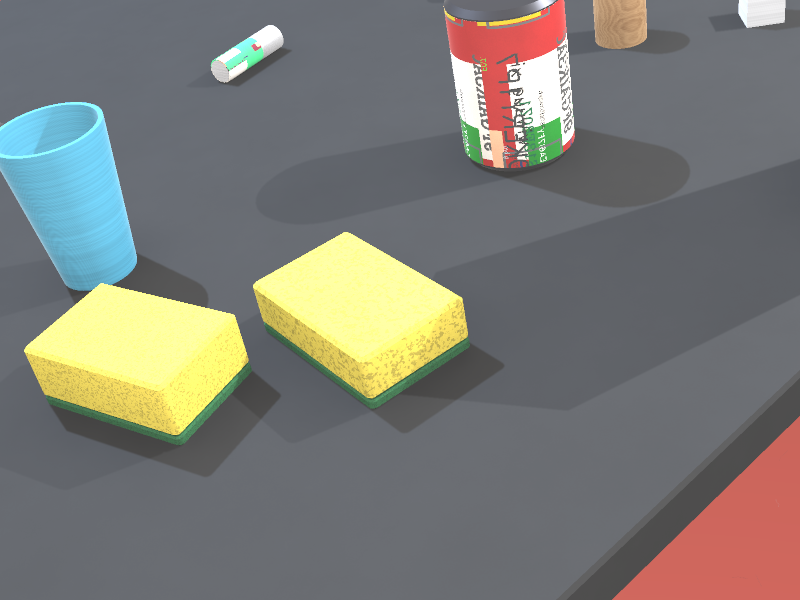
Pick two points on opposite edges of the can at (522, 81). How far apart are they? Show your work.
Real span ≈ 7.1 cm
Edge pixels: (456, 87), (569, 78)
Span in the image = √((569 - 456)² + (87 - 78)²) = 113 px
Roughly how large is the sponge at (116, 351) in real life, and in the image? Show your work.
Real span ≈ 10.6 cm
Edge pixels: (46, 329), (234, 389)
Span in the image = √((234 - 46)² + (389 - 329)²) = 197 px
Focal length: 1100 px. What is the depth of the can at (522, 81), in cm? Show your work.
Depth = focal length · real span / span in the image = 1100 · 7.1 / 113 = 69.1 cm
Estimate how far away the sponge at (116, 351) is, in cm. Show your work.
Depth = focal length · real span / span in the image = 1100 · 10.6 / 197 = 59.2 cm
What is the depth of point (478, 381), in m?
0.556
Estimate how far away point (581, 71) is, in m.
0.819
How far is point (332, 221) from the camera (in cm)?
70.4
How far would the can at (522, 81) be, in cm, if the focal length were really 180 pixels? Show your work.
Depth = focal length · real span / span in the image = 180 · 7.1 / 113 = 11.3 cm
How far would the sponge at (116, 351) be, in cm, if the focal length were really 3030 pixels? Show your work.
Depth = focal length · real span / span in the image = 3030 · 10.6 / 197 = 163.0 cm
